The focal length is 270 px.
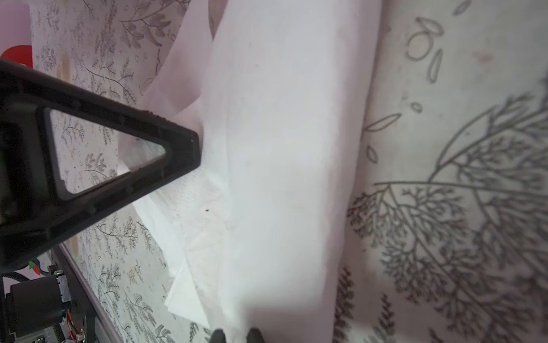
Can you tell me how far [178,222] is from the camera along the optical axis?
140 mm

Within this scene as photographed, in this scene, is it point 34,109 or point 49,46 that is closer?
point 34,109

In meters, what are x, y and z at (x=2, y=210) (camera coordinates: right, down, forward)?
(-0.089, 0.012, 0.075)

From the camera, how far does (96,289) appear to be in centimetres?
26.4

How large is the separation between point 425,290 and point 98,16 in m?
0.28

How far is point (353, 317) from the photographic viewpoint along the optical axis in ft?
0.28

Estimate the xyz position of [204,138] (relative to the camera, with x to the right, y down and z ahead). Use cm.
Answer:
(-3.3, -1.4, 12.3)

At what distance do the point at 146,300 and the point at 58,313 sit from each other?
8.83 inches

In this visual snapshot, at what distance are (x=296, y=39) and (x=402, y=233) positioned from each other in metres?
0.06

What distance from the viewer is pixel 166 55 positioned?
150 millimetres

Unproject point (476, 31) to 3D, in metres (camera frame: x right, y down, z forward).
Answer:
(0.044, -0.028, 0.068)

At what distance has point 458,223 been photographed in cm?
7.0

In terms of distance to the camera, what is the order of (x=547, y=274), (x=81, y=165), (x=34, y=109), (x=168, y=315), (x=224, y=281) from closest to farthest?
1. (x=547, y=274)
2. (x=34, y=109)
3. (x=224, y=281)
4. (x=168, y=315)
5. (x=81, y=165)

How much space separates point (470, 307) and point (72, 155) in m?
0.37

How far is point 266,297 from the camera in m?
0.10

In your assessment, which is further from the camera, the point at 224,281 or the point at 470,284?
the point at 224,281

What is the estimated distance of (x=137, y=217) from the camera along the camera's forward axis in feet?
0.61

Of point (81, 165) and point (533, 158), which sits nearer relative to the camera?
point (533, 158)

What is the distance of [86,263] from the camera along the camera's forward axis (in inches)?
11.09

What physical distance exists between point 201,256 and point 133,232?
0.10 m

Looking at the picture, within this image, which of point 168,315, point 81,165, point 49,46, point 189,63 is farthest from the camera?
point 49,46

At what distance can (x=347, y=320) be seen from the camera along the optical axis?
8.7 cm
